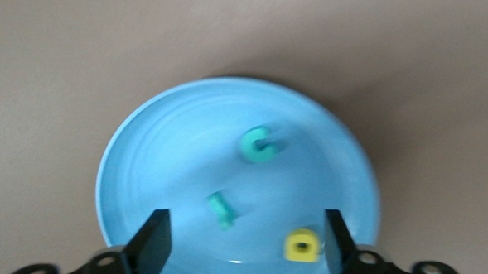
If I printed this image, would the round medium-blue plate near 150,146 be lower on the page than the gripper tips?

No

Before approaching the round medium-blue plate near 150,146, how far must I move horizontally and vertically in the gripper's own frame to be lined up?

Left by 0.076 meters, then up by 0.021 meters

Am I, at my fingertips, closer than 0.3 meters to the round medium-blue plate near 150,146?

Yes

